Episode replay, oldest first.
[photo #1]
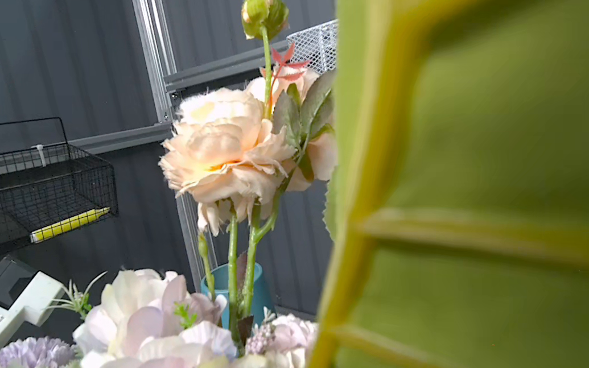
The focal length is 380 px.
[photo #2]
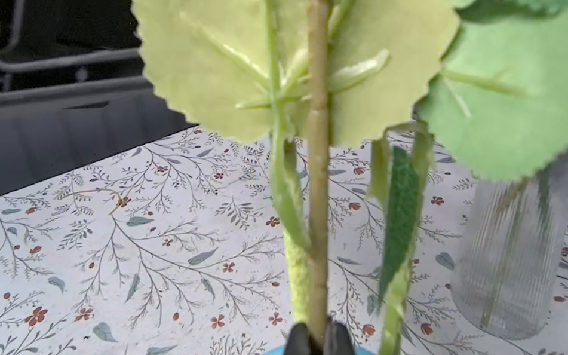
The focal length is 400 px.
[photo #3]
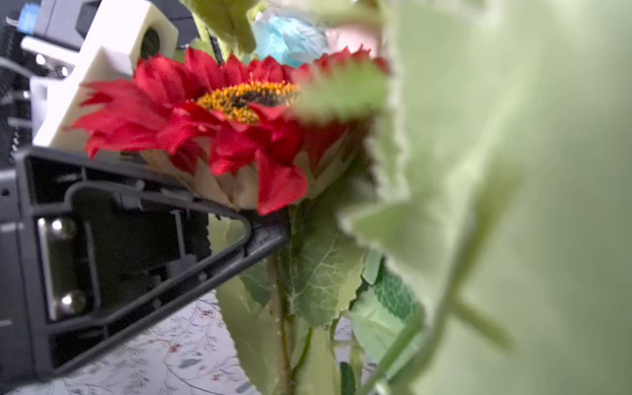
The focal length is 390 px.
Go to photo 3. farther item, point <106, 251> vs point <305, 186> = point <106, 251>
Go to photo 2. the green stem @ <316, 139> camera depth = 0.079 m
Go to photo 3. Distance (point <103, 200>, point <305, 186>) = 0.071 m
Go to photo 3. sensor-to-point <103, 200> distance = 0.138 m
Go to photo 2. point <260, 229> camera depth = 0.504 m
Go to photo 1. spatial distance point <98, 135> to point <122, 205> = 0.139 m
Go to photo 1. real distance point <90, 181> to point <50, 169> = 0.068 m
